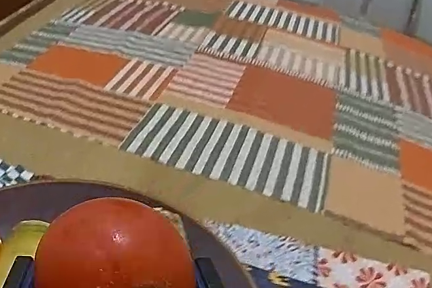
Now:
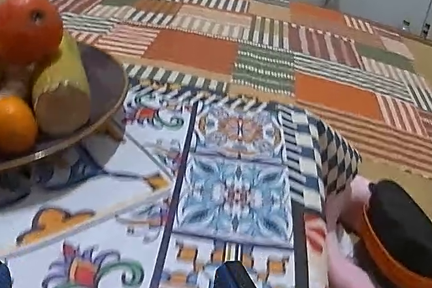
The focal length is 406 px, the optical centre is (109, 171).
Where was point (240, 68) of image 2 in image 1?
[340, 131]
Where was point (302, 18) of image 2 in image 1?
[397, 54]
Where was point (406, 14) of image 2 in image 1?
out of view
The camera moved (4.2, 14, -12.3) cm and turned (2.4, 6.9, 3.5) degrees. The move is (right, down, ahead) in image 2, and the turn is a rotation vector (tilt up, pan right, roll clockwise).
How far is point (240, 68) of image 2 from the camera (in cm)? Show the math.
Same point in image 1: (340, 131)
Lens distortion: too large to triangulate
Estimated depth ≈ 73.9 cm
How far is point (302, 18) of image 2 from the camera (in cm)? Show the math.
Same point in image 1: (397, 54)
Lens distortion: too large to triangulate
Estimated depth ≈ 99.5 cm
